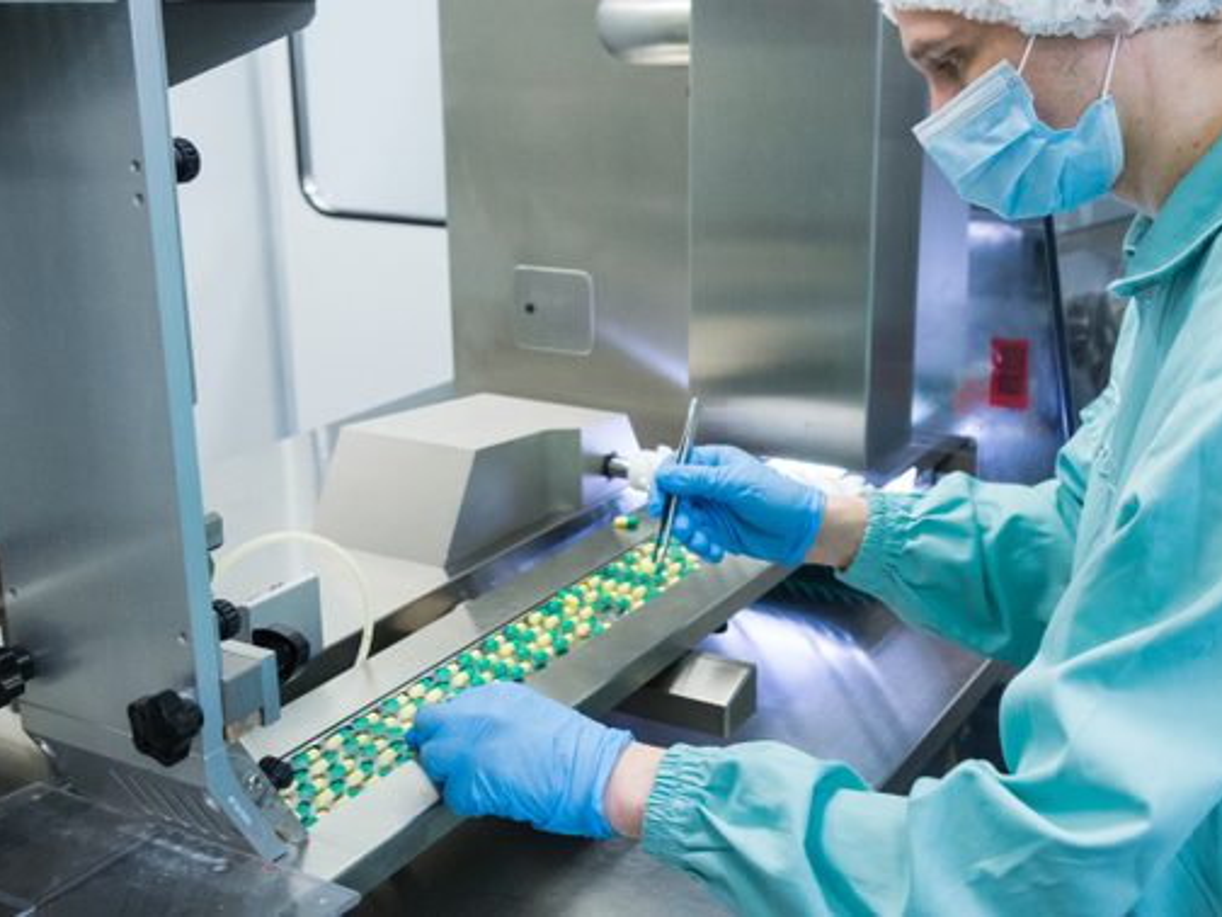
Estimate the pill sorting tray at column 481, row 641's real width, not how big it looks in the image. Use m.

My estimate is 0.14 meters.

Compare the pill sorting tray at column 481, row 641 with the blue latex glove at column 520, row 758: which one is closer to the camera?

The blue latex glove sits closer.

